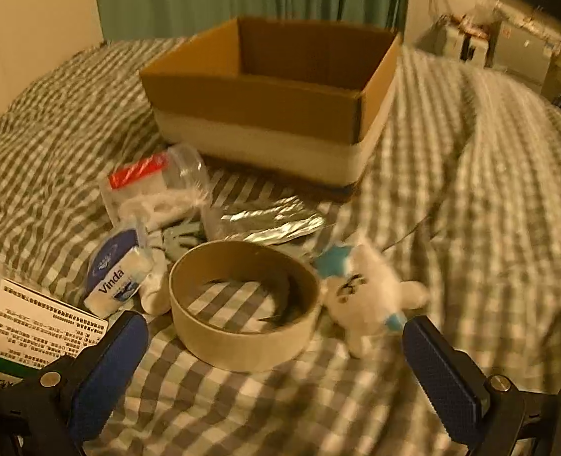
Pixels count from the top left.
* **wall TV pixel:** wall TV not visible
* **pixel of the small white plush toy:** (369, 291)
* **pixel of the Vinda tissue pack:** (117, 273)
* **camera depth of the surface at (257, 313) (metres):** 0.179
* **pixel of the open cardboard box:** (272, 101)
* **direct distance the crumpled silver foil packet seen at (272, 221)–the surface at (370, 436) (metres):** 0.164
